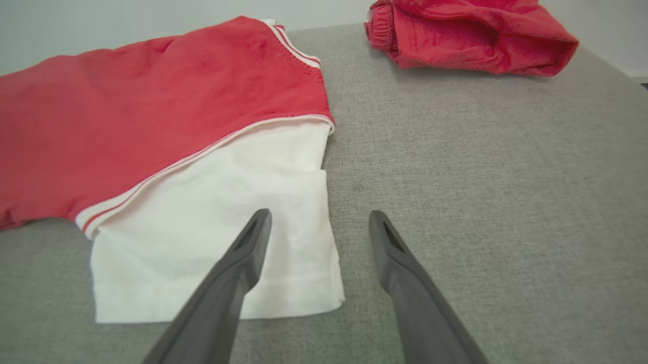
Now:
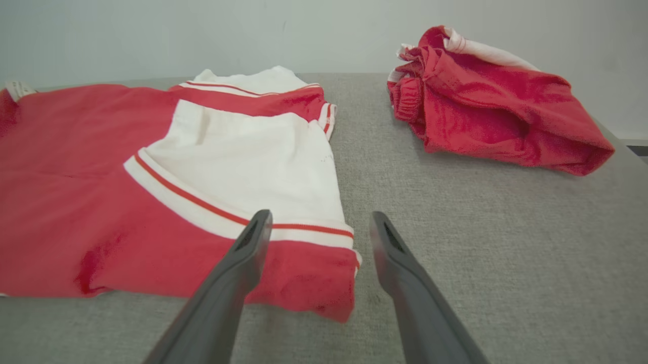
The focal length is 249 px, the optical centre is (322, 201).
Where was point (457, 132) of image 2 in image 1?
[428, 46]
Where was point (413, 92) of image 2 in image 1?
[385, 16]
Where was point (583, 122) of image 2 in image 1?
[548, 23]
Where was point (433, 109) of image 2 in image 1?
[403, 28]
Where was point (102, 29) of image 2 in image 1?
[86, 24]
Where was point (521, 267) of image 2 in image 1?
[495, 150]
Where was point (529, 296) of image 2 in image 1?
[503, 170]
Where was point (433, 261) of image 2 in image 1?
[411, 154]
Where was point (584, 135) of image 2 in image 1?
[548, 32]
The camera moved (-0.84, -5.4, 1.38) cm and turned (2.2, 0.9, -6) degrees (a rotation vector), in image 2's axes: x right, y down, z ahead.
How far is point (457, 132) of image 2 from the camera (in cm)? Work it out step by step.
Same point in image 1: (428, 46)
Lens distortion: small
Without the rotation = (428, 46) rotated by (-2.2, -0.9, 6) degrees = (436, 71)
Disparity in y = 71 - 132 = -61 px
Pixels from centre = 71 - 201 = -130 px
Depth = (focal length * move down - pixels from centre * move ahead) / disparity = (249 * (-5.4) - (-130) * 1.38) / (-61) = (-1344.6 - (-179.4)) / (-61) = -1165.2 / (-61) = 19.1 cm
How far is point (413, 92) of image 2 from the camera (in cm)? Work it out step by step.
Same point in image 1: (385, 16)
Lens distortion: small
Without the rotation = (385, 16) rotated by (-2.2, -0.9, 6) degrees = (397, 38)
Disparity in y = 38 - 92 = -54 px
Pixels from centre = 38 - 201 = -163 px
Depth = (focal length * move down - pixels from centre * move ahead) / disparity = (249 * (-5.4) - (-163) * 1.38) / (-54) = (-1344.6 - (-224.94)) / (-54) = -1119.66 / (-54) = 20.7 cm
